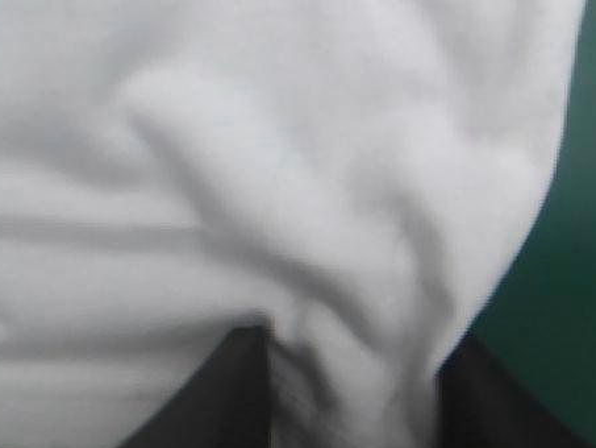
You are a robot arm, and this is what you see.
Input: Compute the depth of the surface at (167,160) in camera coordinates.
[A] 20 mm
[B] 101 mm
[C] 59 mm
[D] 35 mm
Output: [B] 101 mm
Input: Please estimate how far the surface at (376,349) lies from the surface at (322,283).
[A] 63 mm
[B] 30 mm
[C] 14 mm
Output: [C] 14 mm
Input: Looking at this photo, what's the depth of the surface at (283,269)?
[A] 195 mm
[B] 106 mm
Output: [B] 106 mm
Input: Report the depth value at the surface at (50,102).
[A] 34 mm
[B] 19 mm
[C] 107 mm
[D] 60 mm
Output: [C] 107 mm
Input: please estimate depth for the surface at (376,349)
[A] 107 mm
[B] 49 mm
[C] 517 mm
[D] 236 mm
Output: [A] 107 mm
Input: What distance is there between the surface at (167,160) and the surface at (283,269), in millimeters?
Output: 25 mm
Input: What's the z-distance of the surface at (438,386) from the camera?
[A] 109 mm
[B] 69 mm
Output: [A] 109 mm
